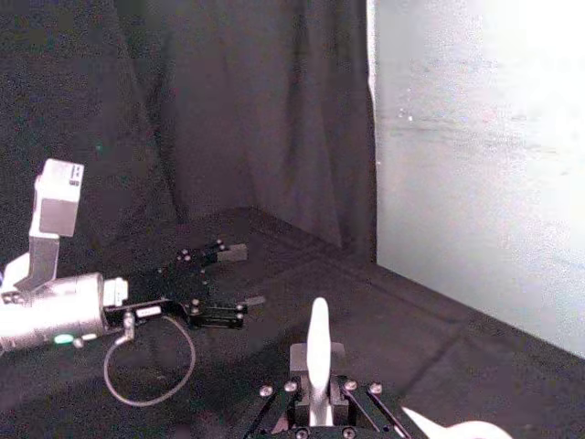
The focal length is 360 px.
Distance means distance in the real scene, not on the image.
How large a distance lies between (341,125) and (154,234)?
489mm

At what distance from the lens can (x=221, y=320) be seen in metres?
0.35

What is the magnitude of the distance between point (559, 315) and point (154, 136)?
85.4 centimetres

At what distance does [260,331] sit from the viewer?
466mm

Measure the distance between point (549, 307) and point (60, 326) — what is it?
78.4 cm

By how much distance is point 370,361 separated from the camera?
1.323 feet

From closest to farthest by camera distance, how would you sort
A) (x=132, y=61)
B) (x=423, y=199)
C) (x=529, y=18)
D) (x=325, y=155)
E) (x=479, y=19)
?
1. (x=529, y=18)
2. (x=479, y=19)
3. (x=132, y=61)
4. (x=423, y=199)
5. (x=325, y=155)

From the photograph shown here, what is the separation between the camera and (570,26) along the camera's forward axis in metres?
0.53

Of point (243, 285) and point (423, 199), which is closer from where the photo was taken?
point (243, 285)

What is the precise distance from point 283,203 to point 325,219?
0.399 feet

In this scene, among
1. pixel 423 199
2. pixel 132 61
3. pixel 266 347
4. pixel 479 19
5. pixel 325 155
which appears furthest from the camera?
pixel 325 155

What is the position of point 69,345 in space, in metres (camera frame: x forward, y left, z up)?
(0.466, 0.290, -0.164)

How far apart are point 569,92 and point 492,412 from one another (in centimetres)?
50.0

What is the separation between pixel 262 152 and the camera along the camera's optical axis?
84.6 cm

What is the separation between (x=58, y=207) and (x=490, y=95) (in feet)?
2.26

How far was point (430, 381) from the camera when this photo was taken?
0.37 meters

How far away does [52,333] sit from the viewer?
1.031 feet

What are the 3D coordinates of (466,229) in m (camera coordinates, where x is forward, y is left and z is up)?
(0.760, -0.370, -0.019)

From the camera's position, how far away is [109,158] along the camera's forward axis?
691 millimetres

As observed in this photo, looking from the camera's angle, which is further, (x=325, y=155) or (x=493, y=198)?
(x=325, y=155)

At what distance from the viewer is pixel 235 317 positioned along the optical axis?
1.134 ft

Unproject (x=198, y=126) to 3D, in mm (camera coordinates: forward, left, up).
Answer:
(767, 198, 200)

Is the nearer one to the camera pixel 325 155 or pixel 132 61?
pixel 132 61
